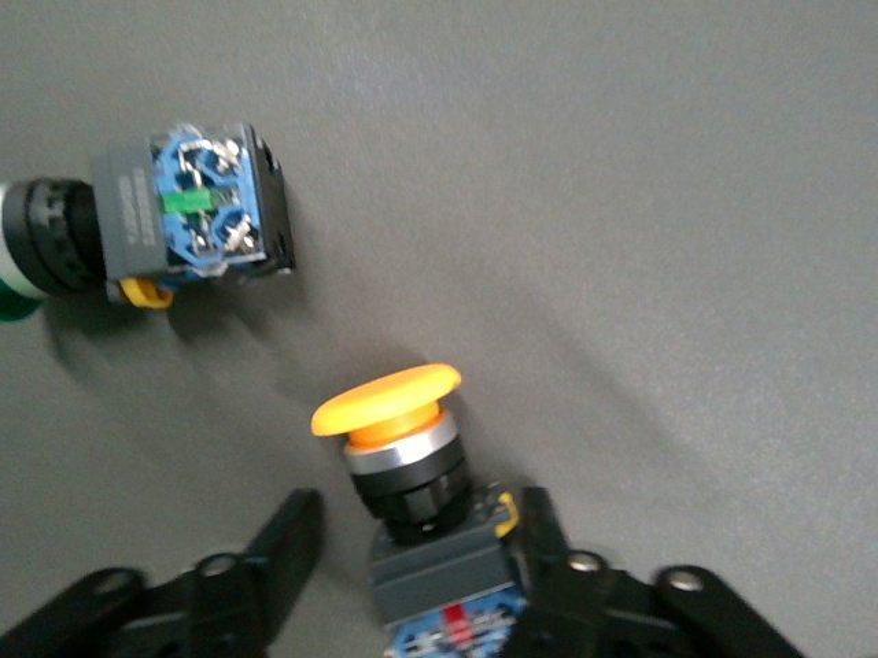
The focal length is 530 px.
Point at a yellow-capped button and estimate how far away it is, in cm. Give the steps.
Position in the image: (391, 407)
Edge pixels: (321, 435), (461, 379)
Size in the image = sqrt((461 - 321)^2 + (435 - 379)^2) = 151 px
Physical size ≈ 3.7 cm
Distance = focal length * physical size / size in the image = 530 * 3.7 / 151 = 13.0 cm
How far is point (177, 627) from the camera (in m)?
0.102
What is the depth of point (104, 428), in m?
0.154
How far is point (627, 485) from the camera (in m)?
0.156
